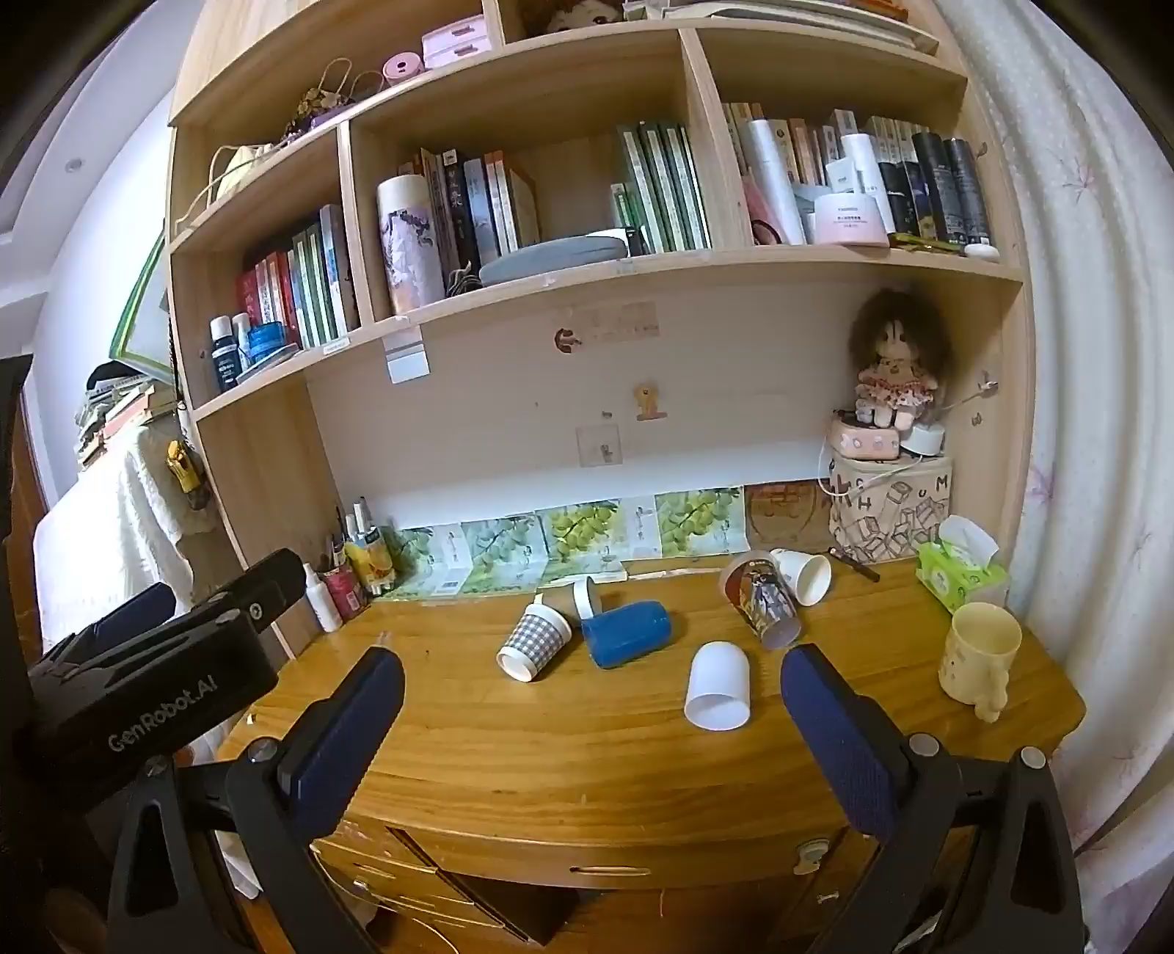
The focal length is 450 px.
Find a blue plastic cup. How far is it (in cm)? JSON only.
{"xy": [633, 630], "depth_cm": 53.9}
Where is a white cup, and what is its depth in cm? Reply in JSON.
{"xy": [719, 677], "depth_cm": 42.4}
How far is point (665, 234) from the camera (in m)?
0.467
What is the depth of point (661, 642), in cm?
55.1
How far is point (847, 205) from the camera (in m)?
0.303
